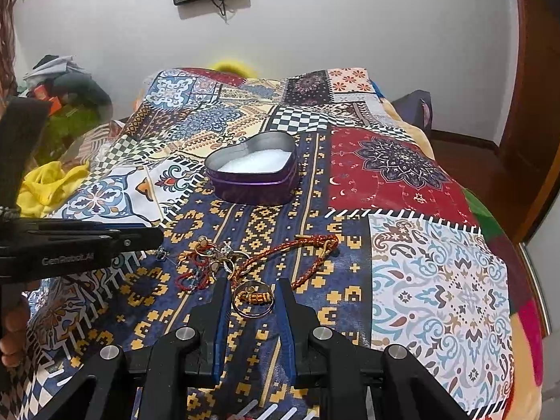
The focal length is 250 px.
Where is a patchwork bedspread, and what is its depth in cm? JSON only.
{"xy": [437, 264], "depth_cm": 13.3}
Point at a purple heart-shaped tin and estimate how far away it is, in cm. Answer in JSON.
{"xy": [252, 176], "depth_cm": 21.5}
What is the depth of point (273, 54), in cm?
116.3
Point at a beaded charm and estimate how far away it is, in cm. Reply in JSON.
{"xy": [254, 299], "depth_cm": 15.7}
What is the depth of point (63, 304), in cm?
14.5
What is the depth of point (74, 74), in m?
1.129
